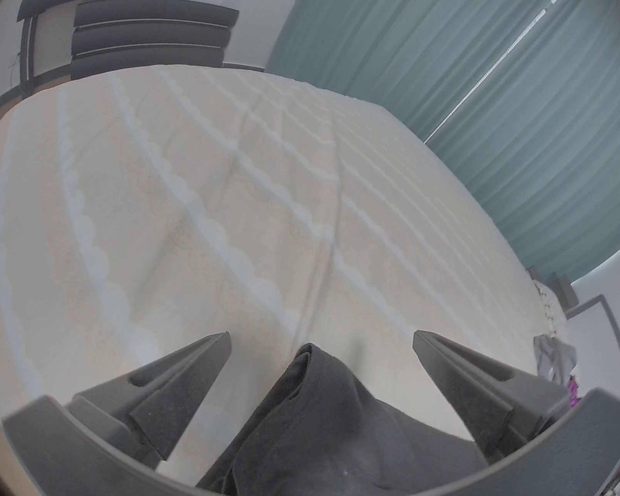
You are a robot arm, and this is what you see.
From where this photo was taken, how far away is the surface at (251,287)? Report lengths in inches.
5.2 inches
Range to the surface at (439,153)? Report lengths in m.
1.107 metres
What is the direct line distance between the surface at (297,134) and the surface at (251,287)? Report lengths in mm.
239 millimetres
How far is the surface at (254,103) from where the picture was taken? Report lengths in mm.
271 millimetres
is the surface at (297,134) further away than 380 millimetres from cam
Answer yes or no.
no
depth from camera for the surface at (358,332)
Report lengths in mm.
149 millimetres
